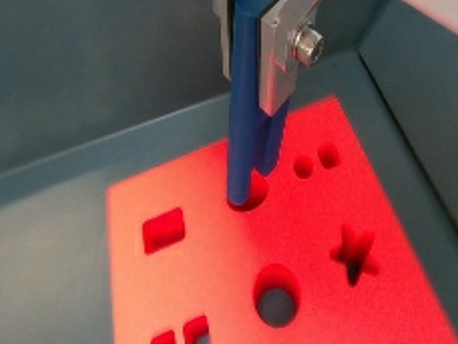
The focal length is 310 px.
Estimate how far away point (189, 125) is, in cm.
37.2
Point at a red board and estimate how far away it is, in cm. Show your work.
Position in the image: (191, 272)
Edges: (111, 250), (412, 250)
Apparent span = 412 - 111 = 301 px
Physical span: about 24.0 cm
Distance = focal length * physical span / apparent span = 310 * 24.0 / 301 = 24.7 cm
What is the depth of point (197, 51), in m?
0.35
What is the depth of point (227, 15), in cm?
12.4
